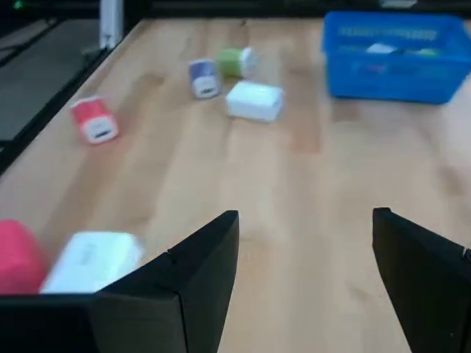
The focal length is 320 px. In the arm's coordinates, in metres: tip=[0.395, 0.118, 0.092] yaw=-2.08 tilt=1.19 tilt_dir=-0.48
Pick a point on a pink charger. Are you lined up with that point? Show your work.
Pink charger: pixel (7, 268)
Going straight down, the gripper lands at: (311, 343)
Error right in the picture: about -0.170 m
Error up in the picture: about 0.028 m
Picture right, in the arm's axes = (cos(yaw), sin(yaw)) = (cos(-2.08), sin(-2.08)) = (-0.487, -0.873)
Picture up, in the arm's axes = (-sin(yaw), cos(yaw)) = (0.873, -0.487)
Move = error right * picture right + error up * picture up = -0.170 * (-0.487, -0.873) + 0.028 * (0.873, -0.487) = (0.107, 0.135) m
Target = tip + move = (0.395, 0.118) + (0.107, 0.135) = (0.502, 0.253) m
Length of the move = sqrt(0.107^2 + 0.135^2) = 0.172 m
Lined up (within 0.02 m)? 0.172 >= 0.02, so no
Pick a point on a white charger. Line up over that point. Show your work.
White charger: pixel (254, 99)
Going straight down, the gripper lands at: (311, 343)
Error right in the picture: about -0.042 m
Error up in the picture: about 0.211 m
Picture right, in the arm's axes = (cos(yaw), sin(yaw)) = (cos(-2.08), sin(-2.08)) = (-0.487, -0.873)
Picture up, in the arm's axes = (-sin(yaw), cos(yaw)) = (0.873, -0.487)
Move = error right * picture right + error up * picture up = -0.042 * (-0.487, -0.873) + 0.211 * (0.873, -0.487) = (0.205, -0.066) m
Target = tip + move = (0.395, 0.118) + (0.205, -0.066) = (0.600, 0.052) m
Length of the move = sqrt(0.205^2 + (-0.066)^2) = 0.215 m
Already lined up (within 0.02 m)? 0.215 >= 0.02, so no
